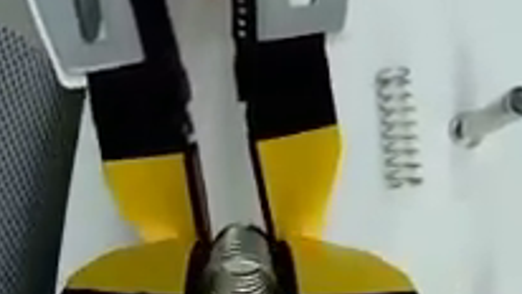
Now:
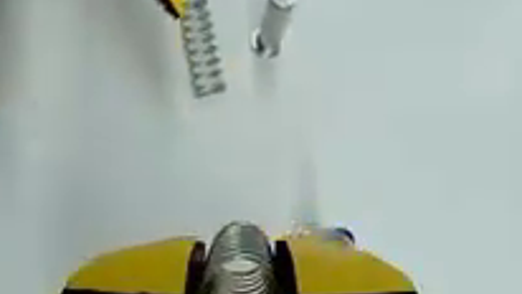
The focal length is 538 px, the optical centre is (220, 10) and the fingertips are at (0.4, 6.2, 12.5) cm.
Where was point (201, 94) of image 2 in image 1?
[393, 185]
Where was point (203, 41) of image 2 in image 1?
[402, 126]
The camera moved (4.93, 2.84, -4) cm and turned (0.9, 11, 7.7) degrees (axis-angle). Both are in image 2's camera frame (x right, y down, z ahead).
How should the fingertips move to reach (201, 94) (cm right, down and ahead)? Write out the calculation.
Same point in image 1: (393, 185)
Lens distortion: too large to triangulate
Depth by eye ≈ 25.6 cm
Right of the camera = (x − centre x) × depth / focal length = (201 − 220) × 25.6 / 538 = -0.9 cm
Down from the camera = (y − centre y) × depth / focal length = (94 − 10) × 25.6 / 538 = 4.0 cm
From the fingertips = (right, down, depth) − fingertips = (-0.9, 4.0, 25.6) − (0.4, 6.2, 12.5) = (-1.3, -2.2, 13.1) cm
Between the fingers? no
